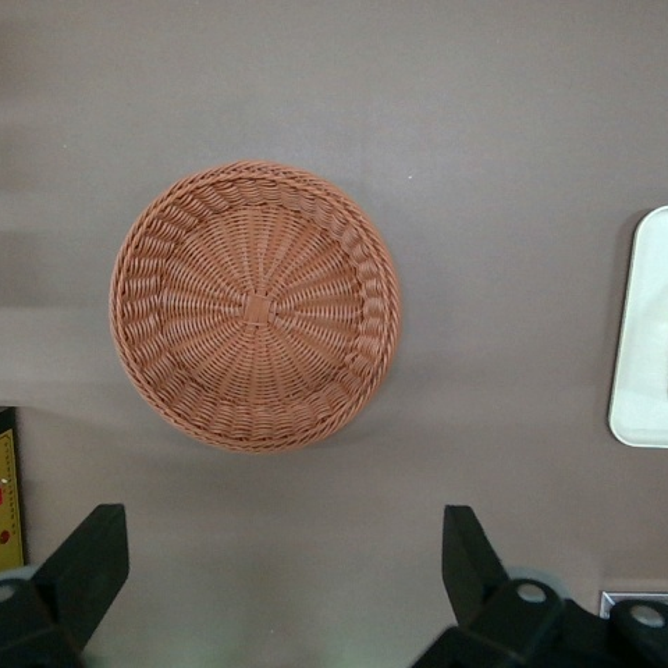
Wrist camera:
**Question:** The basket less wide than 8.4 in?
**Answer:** no

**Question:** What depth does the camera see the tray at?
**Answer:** about 24 in

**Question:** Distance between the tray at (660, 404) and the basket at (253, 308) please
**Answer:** about 18 in

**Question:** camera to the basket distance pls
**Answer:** about 23 in

